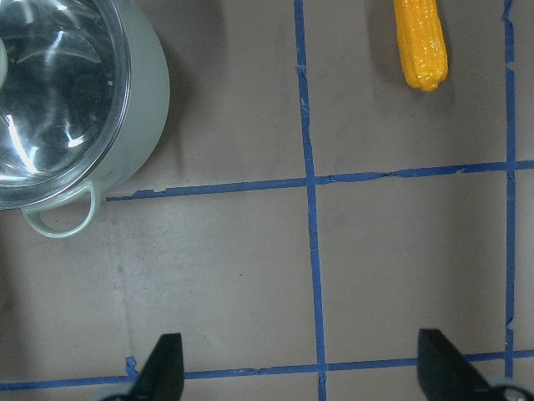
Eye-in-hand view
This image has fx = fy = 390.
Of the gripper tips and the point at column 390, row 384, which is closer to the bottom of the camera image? the point at column 390, row 384
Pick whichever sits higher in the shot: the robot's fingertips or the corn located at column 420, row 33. the corn located at column 420, row 33
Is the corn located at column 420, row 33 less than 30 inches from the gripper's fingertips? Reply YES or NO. YES
